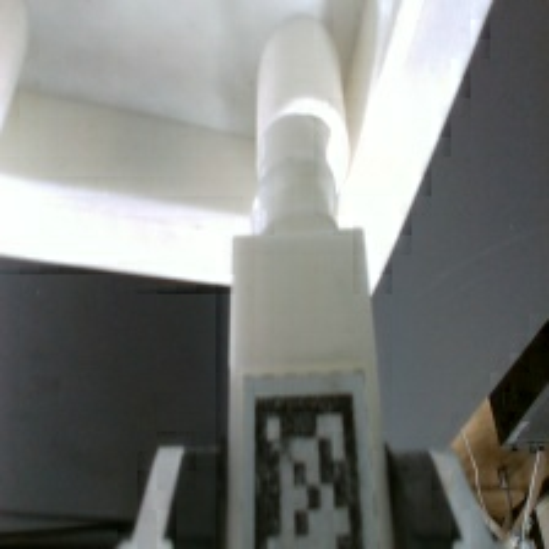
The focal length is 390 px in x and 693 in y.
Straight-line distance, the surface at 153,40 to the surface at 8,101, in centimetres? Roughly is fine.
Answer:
Best guess: 5cm.
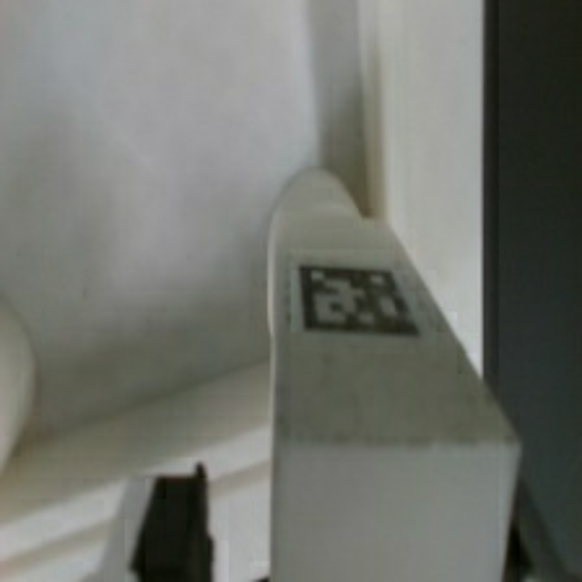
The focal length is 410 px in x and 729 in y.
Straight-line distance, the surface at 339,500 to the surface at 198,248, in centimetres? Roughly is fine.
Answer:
Best guess: 10cm.
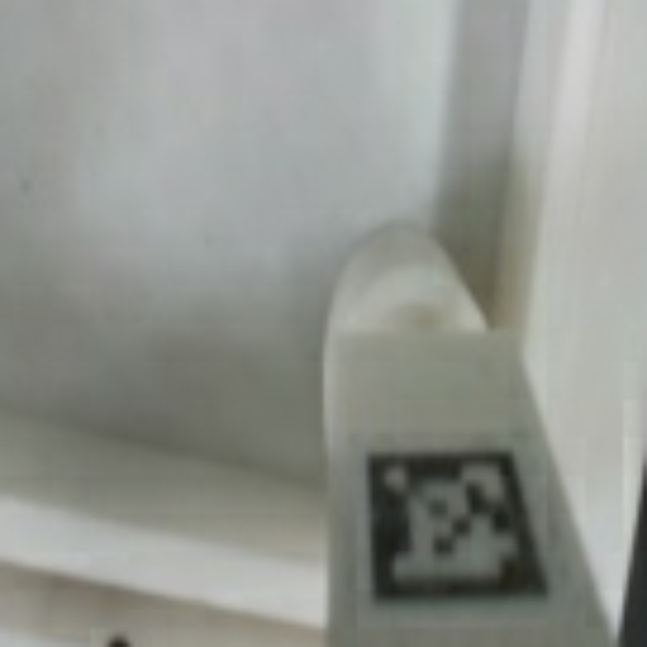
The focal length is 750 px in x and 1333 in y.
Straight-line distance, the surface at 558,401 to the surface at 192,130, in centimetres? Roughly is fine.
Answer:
Best guess: 8cm.
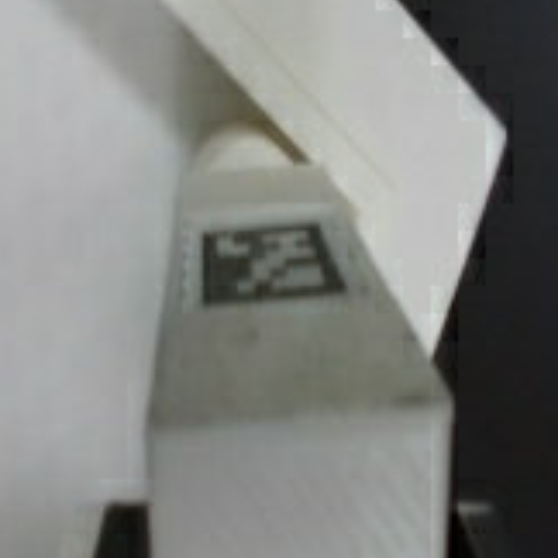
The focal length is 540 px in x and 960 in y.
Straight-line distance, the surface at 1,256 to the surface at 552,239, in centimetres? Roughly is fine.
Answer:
Best guess: 16cm.
